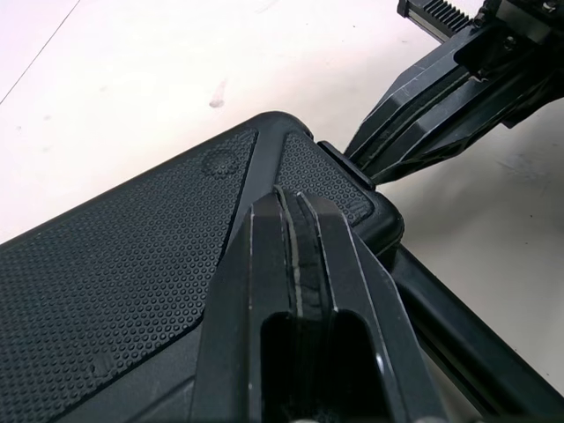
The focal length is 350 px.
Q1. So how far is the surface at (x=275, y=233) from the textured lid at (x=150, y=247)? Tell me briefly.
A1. Approximately 4.3 centimeters.

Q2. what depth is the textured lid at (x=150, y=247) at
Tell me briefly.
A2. Looks like 9.3 centimeters.

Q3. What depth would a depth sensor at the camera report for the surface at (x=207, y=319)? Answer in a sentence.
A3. It's 5.8 centimeters away.

